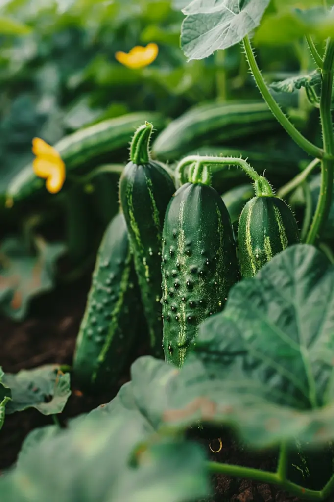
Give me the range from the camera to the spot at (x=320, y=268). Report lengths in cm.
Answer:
39.4 centimetres
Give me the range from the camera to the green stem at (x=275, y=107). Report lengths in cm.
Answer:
47.9 centimetres
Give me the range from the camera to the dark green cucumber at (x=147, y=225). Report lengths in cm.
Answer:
51.2 centimetres
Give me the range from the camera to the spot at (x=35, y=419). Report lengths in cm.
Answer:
57.9 centimetres
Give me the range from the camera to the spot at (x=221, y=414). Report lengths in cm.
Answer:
34.1 centimetres
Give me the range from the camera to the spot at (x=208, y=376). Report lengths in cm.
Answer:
36.7 centimetres
